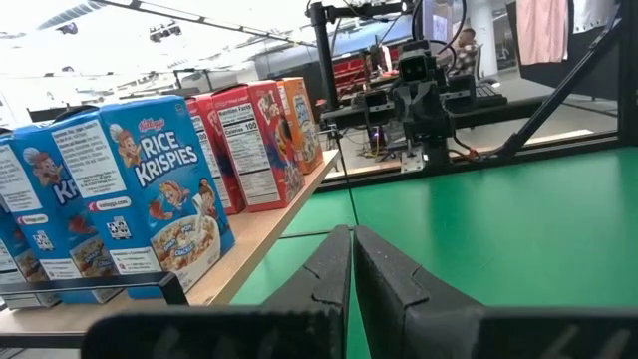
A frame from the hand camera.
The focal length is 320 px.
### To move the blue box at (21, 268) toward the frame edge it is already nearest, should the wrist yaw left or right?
right

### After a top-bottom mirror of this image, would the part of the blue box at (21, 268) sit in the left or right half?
left

